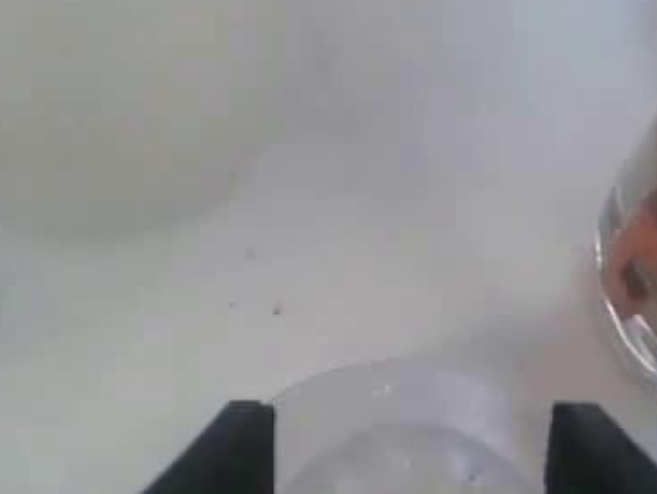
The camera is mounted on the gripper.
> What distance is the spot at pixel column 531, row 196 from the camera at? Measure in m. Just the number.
0.225
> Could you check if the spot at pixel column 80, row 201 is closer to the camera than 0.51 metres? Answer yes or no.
Yes
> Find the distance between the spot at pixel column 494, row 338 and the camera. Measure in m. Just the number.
0.208
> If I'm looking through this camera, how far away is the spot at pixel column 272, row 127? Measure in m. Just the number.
0.226
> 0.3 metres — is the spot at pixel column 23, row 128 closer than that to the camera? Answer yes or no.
Yes
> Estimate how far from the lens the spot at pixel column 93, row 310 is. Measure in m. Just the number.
0.201
